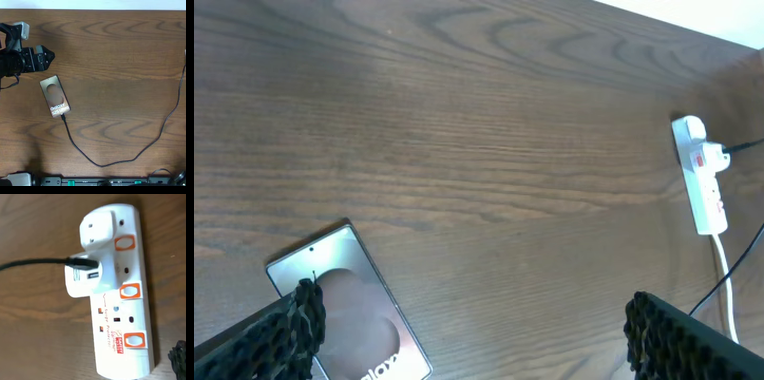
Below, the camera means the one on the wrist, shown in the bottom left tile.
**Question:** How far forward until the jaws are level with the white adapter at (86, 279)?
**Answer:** 11.5 centimetres forward.

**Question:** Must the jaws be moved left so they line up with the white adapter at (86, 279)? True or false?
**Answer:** false

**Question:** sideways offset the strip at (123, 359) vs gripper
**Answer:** My estimate is 5.5 centimetres to the right.

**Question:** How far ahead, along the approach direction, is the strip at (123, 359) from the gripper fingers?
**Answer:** 8.6 centimetres forward.

